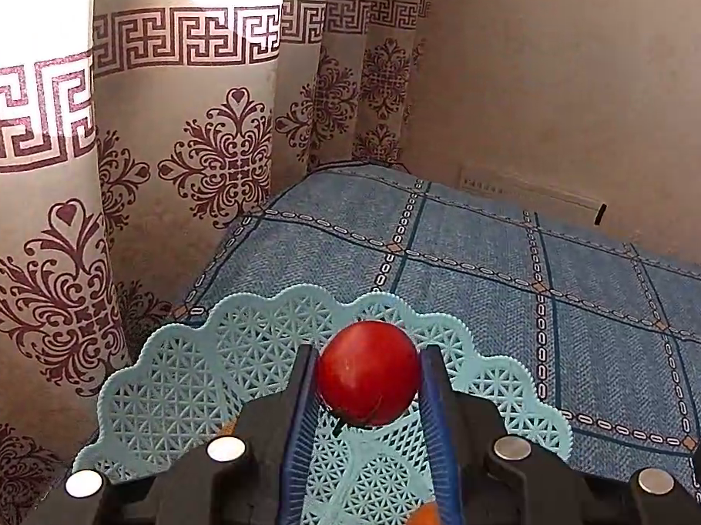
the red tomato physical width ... 0.027m
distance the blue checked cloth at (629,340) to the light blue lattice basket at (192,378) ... 0.331m
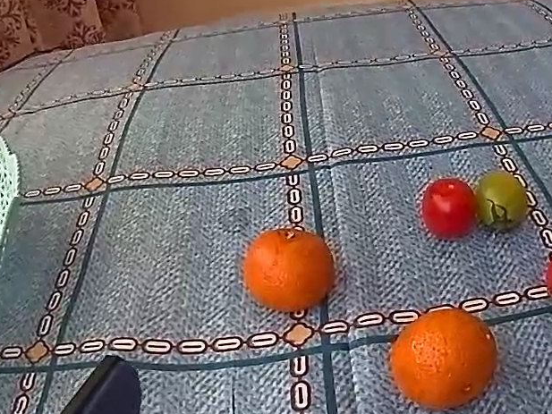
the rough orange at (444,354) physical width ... 0.038m
